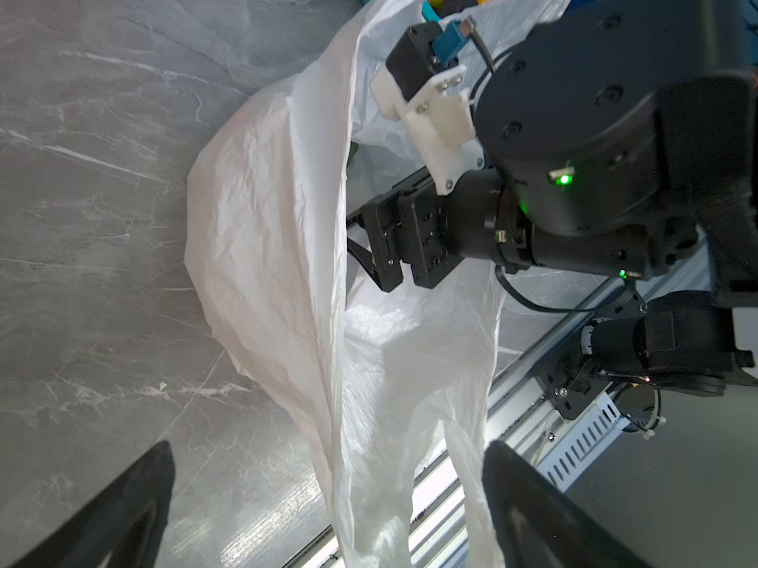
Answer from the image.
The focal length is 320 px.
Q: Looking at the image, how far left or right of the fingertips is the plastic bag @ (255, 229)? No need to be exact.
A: 5 cm left, more or less.
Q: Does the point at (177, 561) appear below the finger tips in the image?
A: Yes.
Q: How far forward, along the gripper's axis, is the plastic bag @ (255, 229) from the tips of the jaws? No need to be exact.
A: About 13 cm.
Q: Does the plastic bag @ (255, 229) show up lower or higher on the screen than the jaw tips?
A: In the image, the plastic bag @ (255, 229) appears higher than the jaw tips.
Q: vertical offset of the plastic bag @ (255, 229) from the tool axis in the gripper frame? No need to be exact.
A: Jog 2 cm up.
